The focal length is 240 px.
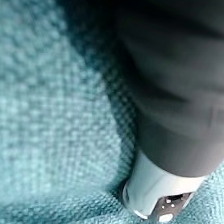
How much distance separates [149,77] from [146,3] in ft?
0.06

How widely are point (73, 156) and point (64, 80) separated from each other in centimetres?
2.8

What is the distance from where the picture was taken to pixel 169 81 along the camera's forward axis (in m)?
0.07

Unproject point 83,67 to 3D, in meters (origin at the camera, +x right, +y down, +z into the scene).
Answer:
(-0.008, -0.013, 0.077)

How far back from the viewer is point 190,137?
7.1 centimetres

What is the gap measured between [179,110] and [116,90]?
0.03 metres

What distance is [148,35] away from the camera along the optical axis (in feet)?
0.21

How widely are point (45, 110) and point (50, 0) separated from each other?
0.109 feet

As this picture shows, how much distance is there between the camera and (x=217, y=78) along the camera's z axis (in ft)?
0.20

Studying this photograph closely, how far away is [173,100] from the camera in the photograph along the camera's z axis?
0.222 feet

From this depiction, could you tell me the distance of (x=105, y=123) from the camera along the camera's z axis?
8.6 centimetres

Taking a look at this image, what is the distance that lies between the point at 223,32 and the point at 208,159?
4.0 centimetres

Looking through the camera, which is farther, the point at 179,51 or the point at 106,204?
the point at 106,204

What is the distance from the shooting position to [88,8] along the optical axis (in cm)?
7.0

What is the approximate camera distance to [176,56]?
2.43 inches

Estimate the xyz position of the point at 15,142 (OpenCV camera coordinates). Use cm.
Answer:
(-4.0, 1.3, 10.6)

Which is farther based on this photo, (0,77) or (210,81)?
(0,77)

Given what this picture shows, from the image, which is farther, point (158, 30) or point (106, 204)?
point (106, 204)

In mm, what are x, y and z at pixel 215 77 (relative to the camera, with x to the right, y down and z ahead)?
(26, -9, 61)

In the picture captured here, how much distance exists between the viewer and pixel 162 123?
7.1cm

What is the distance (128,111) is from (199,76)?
0.105 feet
